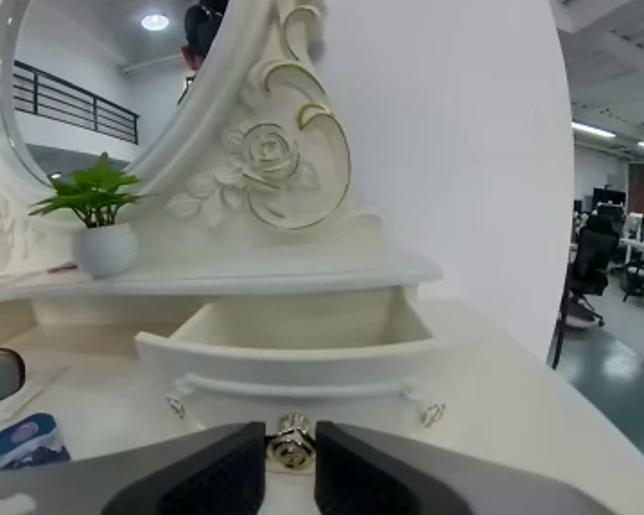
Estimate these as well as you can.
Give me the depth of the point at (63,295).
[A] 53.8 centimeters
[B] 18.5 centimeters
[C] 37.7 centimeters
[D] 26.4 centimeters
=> [B] 18.5 centimeters
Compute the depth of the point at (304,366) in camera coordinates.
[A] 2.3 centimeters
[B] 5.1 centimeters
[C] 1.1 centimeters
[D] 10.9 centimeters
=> [D] 10.9 centimeters
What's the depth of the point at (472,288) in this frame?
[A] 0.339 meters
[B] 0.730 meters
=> [A] 0.339 meters
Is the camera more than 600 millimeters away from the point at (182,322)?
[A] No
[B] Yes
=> [A] No
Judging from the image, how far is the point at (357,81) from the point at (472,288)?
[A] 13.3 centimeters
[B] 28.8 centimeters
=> [B] 28.8 centimeters
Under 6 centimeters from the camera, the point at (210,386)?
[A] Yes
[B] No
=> [B] No
